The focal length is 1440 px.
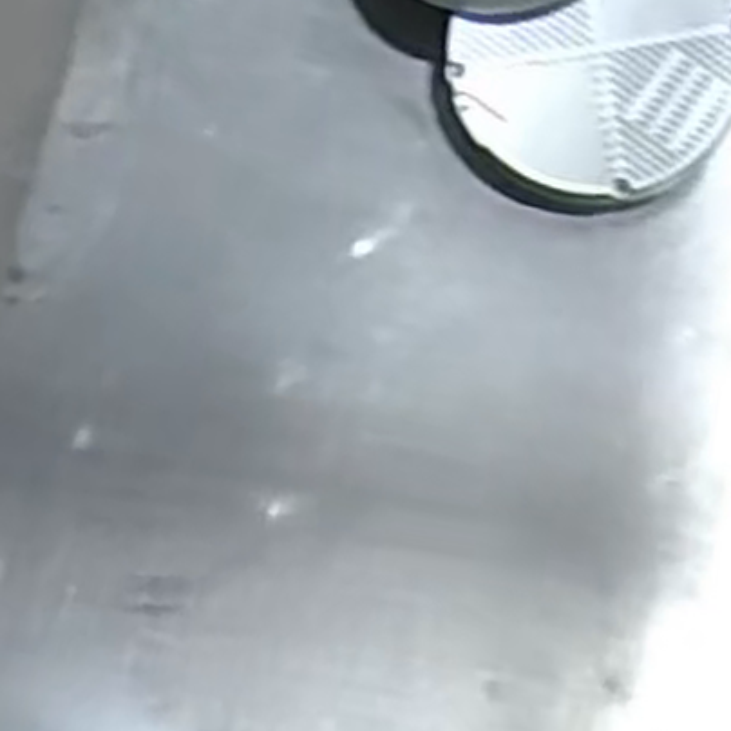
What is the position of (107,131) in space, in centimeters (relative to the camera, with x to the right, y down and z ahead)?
(-12.6, -11.5, 73.5)

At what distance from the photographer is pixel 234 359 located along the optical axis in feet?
2.291

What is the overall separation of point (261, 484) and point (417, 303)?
0.113 metres

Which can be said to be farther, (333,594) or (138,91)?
(138,91)

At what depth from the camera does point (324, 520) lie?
66.2 cm

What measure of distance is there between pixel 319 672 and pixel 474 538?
0.091m

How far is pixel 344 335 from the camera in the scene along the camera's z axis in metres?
0.694

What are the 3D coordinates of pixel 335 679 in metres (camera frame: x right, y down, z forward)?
(-0.013, 0.138, 0.631)

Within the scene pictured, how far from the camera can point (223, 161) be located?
2.401ft

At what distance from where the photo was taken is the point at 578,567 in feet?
2.081

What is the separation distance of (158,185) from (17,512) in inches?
6.87

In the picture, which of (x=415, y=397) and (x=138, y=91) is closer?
(x=415, y=397)

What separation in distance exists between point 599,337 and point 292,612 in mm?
190

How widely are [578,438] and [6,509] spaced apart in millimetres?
264

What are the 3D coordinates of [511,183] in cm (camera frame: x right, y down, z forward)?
(7.0, -8.7, 69.6)

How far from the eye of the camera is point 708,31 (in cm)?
69.6

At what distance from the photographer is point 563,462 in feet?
2.119

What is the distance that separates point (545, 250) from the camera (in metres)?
0.683

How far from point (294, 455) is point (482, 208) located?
0.149 metres

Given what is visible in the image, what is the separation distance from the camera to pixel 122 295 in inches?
27.92

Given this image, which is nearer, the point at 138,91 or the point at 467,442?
the point at 467,442
